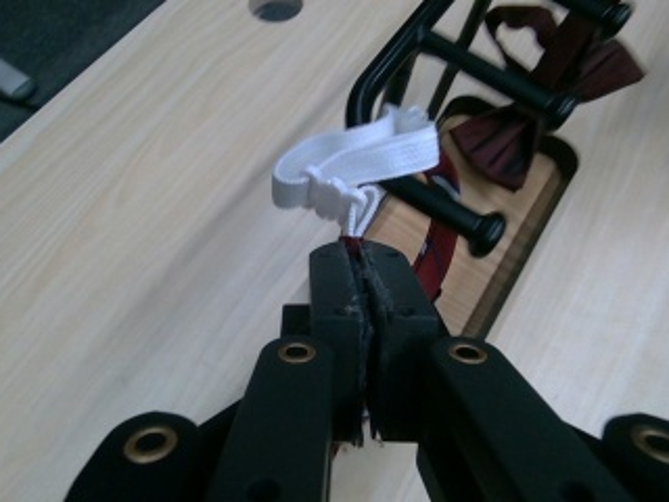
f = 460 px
(1) In terms of depth, which comes first from the camera: the strap @ (362, 157) or the point at (617, 285)?
Solution: the strap @ (362, 157)
(2) Along the camera's viewing axis, how much farther is the point at (55, 49) than the point at (318, 113)?
Solution: approximately 906mm
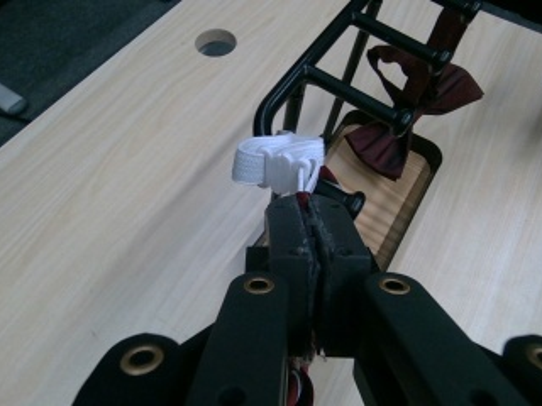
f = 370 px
(3) In terms of depth, which comes first from the camera: the point at (461, 202) or the rack @ (353, 93)?
Solution: the rack @ (353, 93)
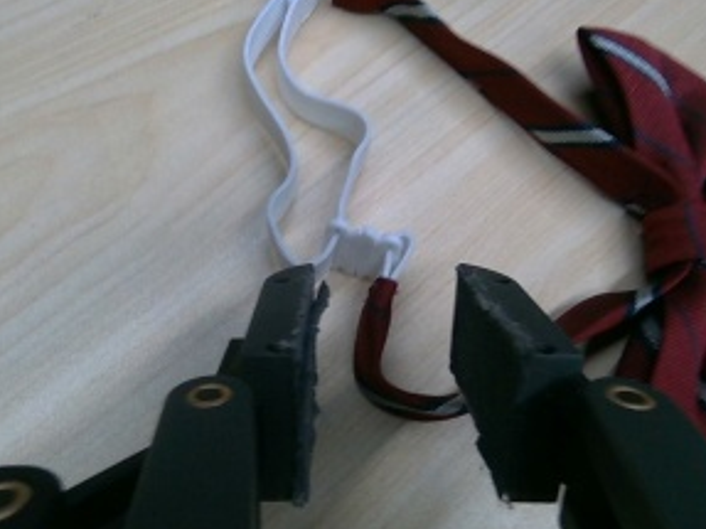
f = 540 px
(4) In terms of depth, which comes first from the camera: the point at (468, 367) or the white plastic clasp @ (367, 244)?
Solution: the point at (468, 367)
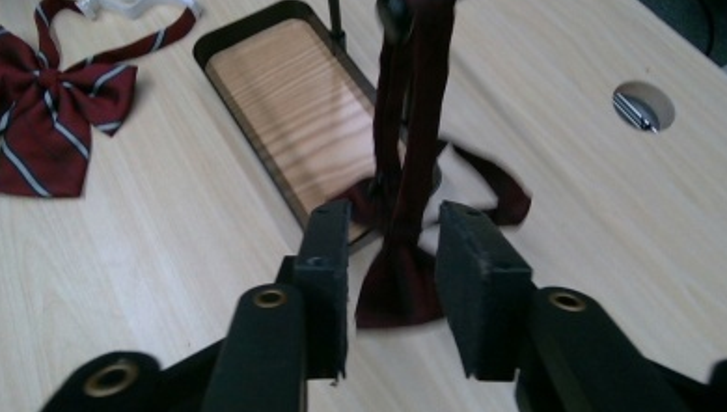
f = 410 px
(5) In terms of depth, which comes first from the camera: the point at (68, 17) or the point at (304, 153)?
Solution: the point at (304, 153)
